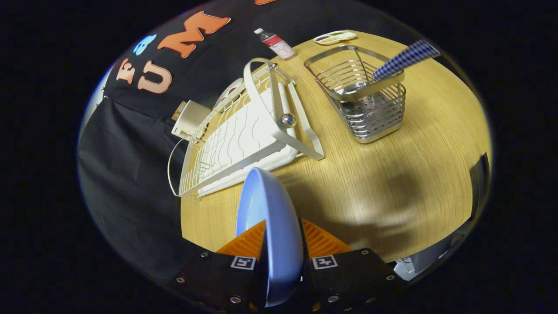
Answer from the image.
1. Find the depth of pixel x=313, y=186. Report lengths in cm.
17.8
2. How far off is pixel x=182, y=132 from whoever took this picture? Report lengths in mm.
516
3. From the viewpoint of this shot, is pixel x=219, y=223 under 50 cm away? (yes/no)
yes
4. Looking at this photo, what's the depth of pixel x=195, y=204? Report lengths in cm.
40.6
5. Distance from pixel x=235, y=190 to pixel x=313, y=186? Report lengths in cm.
16.7
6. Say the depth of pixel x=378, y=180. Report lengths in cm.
12.9
